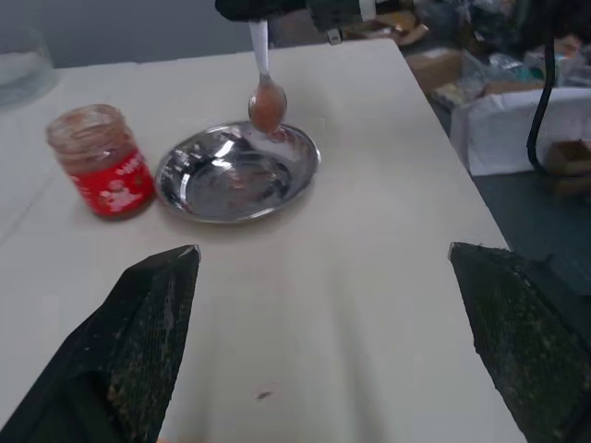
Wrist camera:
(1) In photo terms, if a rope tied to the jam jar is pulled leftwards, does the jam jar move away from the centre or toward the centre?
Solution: away from the centre
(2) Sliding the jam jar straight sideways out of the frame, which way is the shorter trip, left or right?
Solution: left
